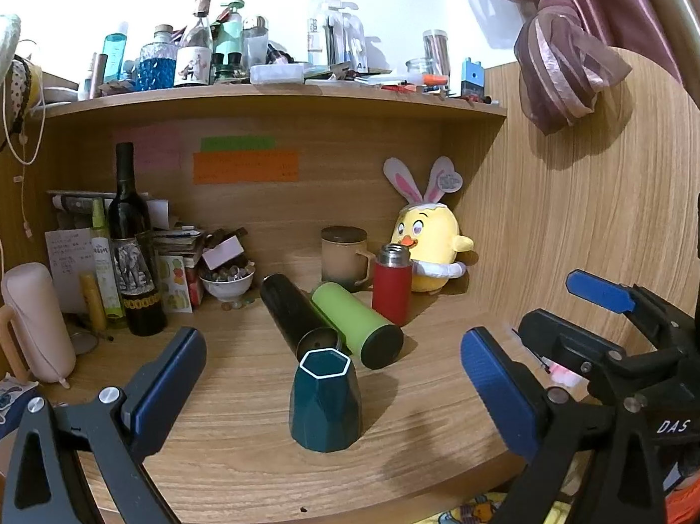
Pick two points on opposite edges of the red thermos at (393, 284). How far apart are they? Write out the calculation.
Actual size ≈ 5.9 cm
Opposite edges: (373, 283), (411, 286)
Apparent size = √((411 - 373)² + (286 - 283)²) = 38 px
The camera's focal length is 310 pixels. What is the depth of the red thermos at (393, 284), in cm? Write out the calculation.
Distance = focal length × actual size / apparent size = 310 × 5.9 / 38 = 48.1 cm
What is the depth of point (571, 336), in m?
0.10
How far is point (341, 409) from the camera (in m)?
0.24
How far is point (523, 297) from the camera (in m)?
0.43
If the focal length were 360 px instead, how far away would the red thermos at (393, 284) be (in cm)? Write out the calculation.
Distance = focal length × actual size / apparent size = 360 × 5.9 / 38 = 55.9 cm
